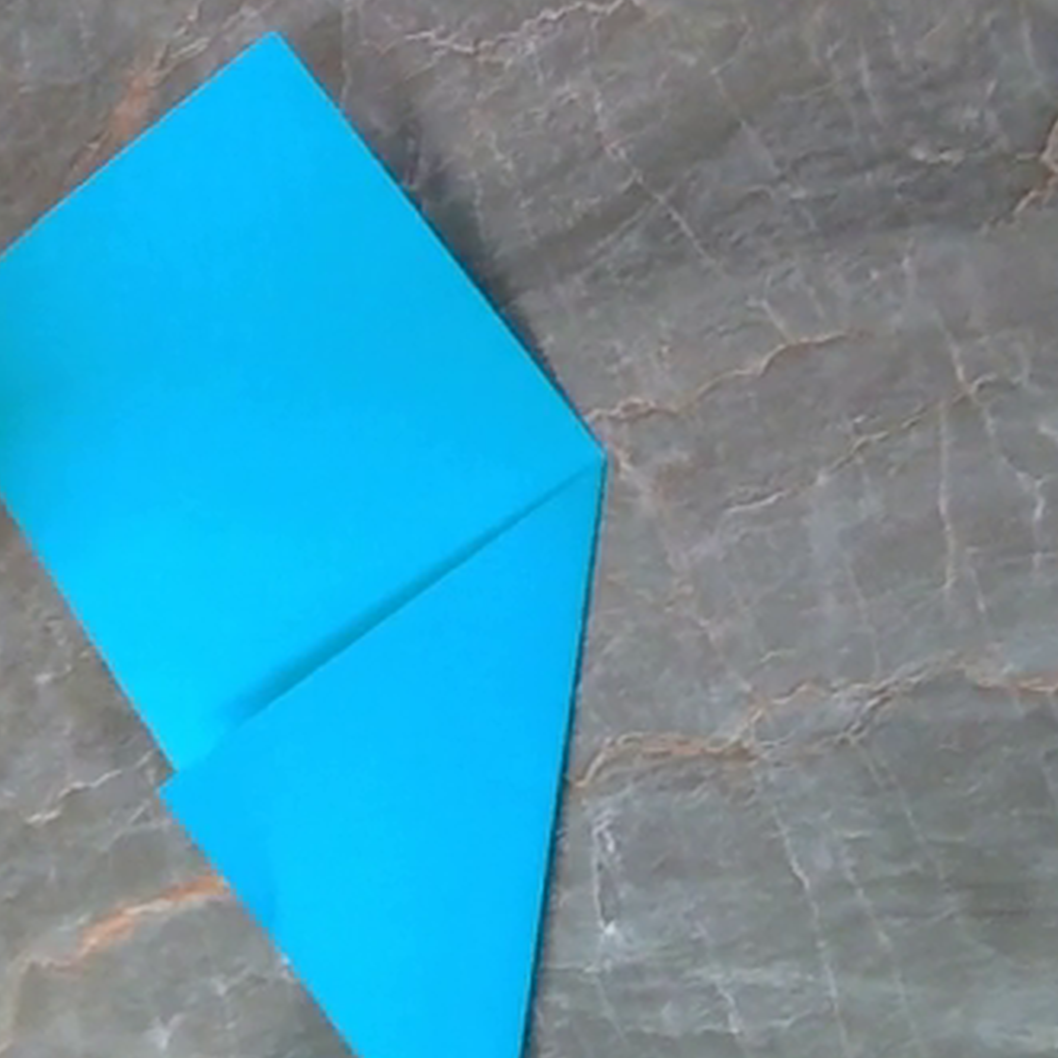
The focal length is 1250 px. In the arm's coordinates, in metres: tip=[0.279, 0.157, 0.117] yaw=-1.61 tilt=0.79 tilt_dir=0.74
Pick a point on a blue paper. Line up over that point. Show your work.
Blue paper: at (298, 484)
Going straight down, the gripper lands at: (901, 801)
Offset right in the image ≈ -0.096 m
Offset up in the image ≈ 0.049 m
Image right, in the arm's axes = (cos(yaw), sin(yaw)) = (cos(-1.61), sin(-1.61)) = (-0.039, -0.999)
Image up, in the arm's axes = (-sin(yaw), cos(yaw)) = (0.999, -0.039)
Move = offset right · image right + offset up · image up = -0.096 · (-0.039, -0.999) + 0.049 · (0.999, -0.039) = (0.053, 0.094) m
Target = tip + move = (0.279, 0.157) + (0.053, 0.094) = (0.332, 0.251) m
Distance to move = √(0.053² + 0.094²) = 0.108 m
Lined up already (within 0.02 m)? 0.108 ≥ 0.02, so no
